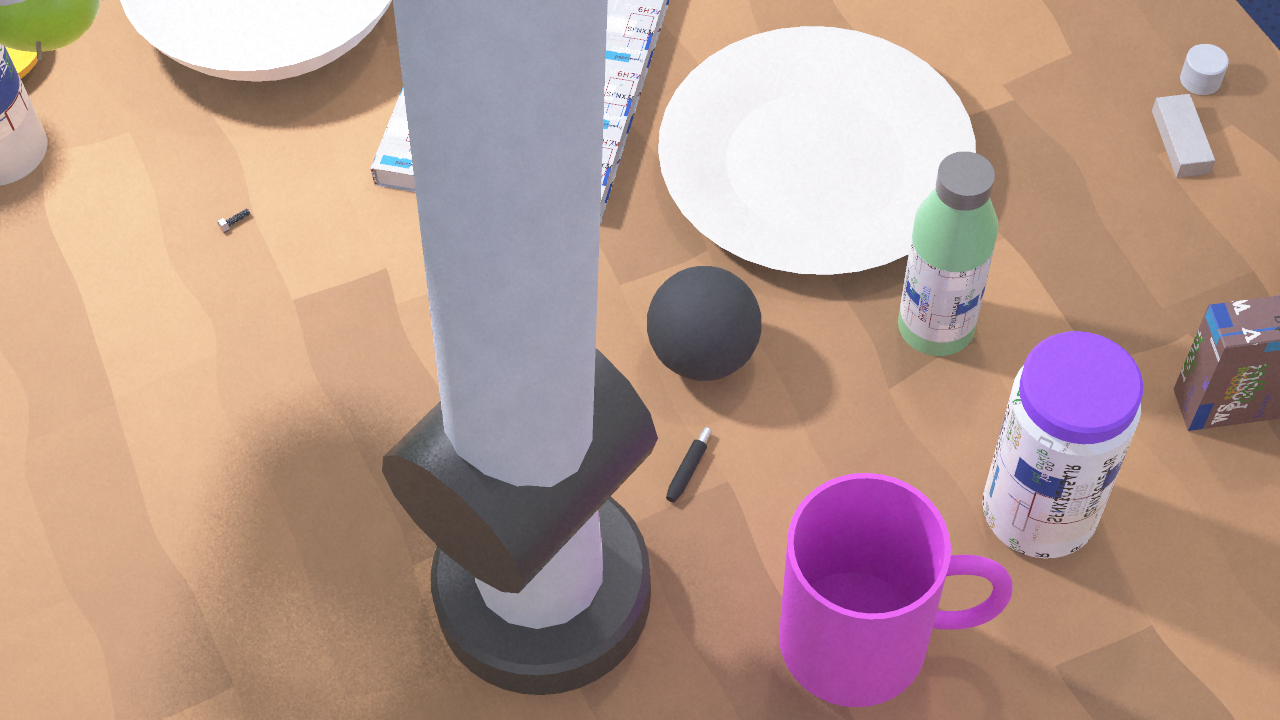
Q: How far is the mug located at (871, 570) from me, looking through this camera?
A) 22.6 inches
B) 39.7 inches
A: B) 39.7 inches
Q: checking depth order, the ball located at (704, 323) or the surface at (1095, 20) nearer the camera?
A) the surface at (1095, 20)
B) the ball located at (704, 323)
A: B) the ball located at (704, 323)
Q: What's the range from the camera to the plug located at (688, 466)?
A) 62.4 inches
B) 41.3 inches
A: B) 41.3 inches
Q: Check the photo: how much farther is the surface at (1219, 477) than the surface at (39, 39)?
A) 0.7 inches
B) 2.9 inches
C) 6.0 inches
D) 1.4 inches
A: C) 6.0 inches
Q: I need to know: is the cylinder located at (1204, 69) over 80 inches from the camera?
A) No
B) Yes
A: A) No
Q: the depth at the surface at (702, 131)?
A) 79.7 inches
B) 15.6 inches
C) 26.9 inches
D) 46.3 inches
A: D) 46.3 inches
